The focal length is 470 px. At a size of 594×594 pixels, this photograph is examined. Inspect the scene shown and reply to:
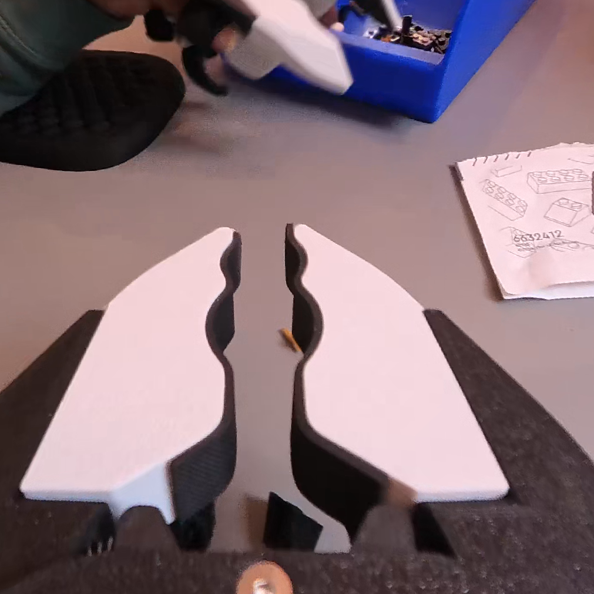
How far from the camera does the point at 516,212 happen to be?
255mm

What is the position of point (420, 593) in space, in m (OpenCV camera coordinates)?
(0.012, 0.030, 0.053)

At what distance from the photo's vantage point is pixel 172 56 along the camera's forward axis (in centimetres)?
39.0

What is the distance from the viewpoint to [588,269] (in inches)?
8.86

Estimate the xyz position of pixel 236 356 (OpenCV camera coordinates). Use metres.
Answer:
(-0.030, 0.027, 0.228)

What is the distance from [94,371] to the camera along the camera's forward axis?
0.080 meters

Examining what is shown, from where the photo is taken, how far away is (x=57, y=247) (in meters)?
0.278

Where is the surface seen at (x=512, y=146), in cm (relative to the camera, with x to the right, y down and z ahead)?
(12.7, -9.2, 28.7)

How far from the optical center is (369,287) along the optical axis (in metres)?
0.103

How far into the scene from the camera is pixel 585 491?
0.069 meters

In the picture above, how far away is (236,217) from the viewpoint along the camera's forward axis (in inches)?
10.92

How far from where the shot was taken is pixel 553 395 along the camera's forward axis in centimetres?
20.6
